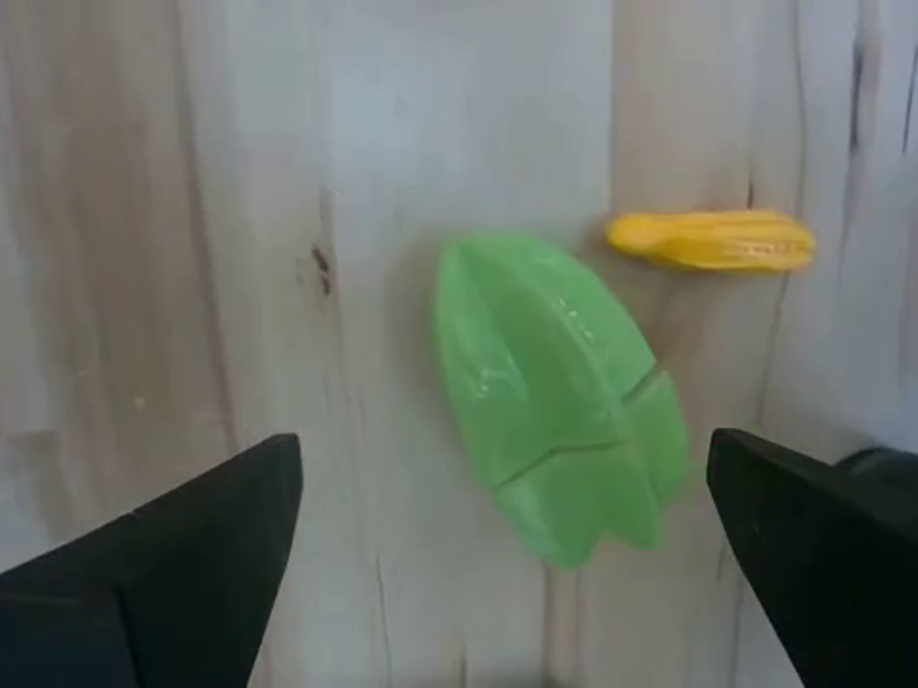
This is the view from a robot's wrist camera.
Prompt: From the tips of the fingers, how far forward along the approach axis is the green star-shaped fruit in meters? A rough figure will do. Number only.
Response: 0.02

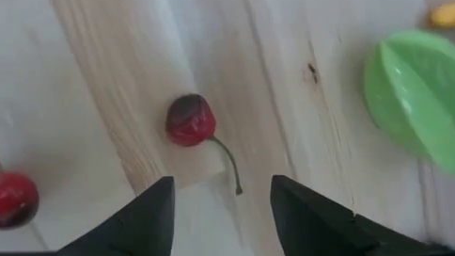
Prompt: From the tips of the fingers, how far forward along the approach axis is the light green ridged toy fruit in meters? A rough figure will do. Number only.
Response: 0.04

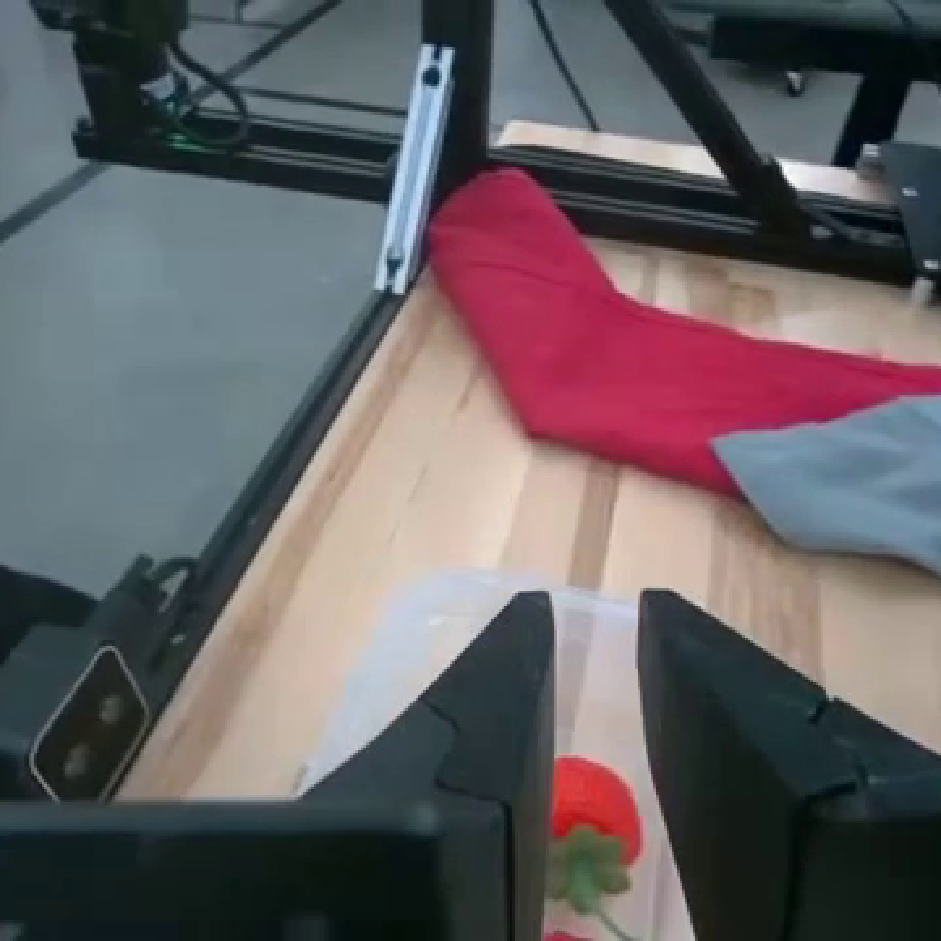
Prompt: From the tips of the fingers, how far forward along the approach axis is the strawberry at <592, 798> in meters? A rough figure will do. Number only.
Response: 0.10

